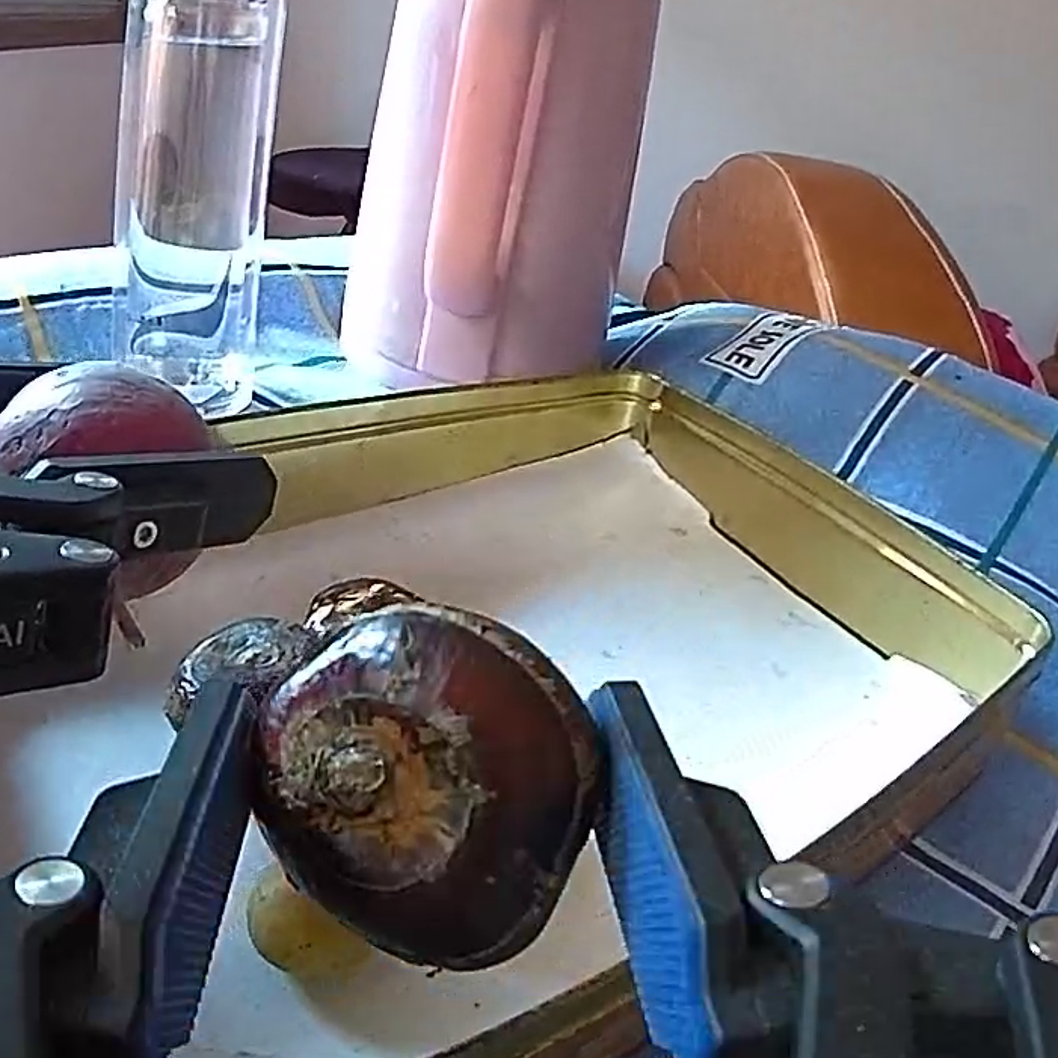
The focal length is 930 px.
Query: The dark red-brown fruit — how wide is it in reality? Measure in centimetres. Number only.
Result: 4.1
